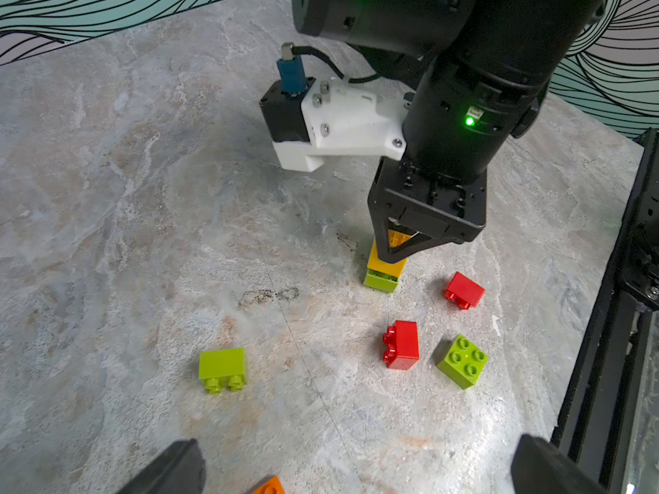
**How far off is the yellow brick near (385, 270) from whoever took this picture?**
approximately 30.9 centimeters

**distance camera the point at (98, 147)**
approximately 38.5 centimeters

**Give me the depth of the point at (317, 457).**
approximately 24.5 centimeters

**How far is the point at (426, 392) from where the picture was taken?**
approximately 27.8 centimeters

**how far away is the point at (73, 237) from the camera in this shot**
approximately 32.3 centimeters

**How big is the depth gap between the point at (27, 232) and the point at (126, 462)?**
approximately 8.8 centimeters

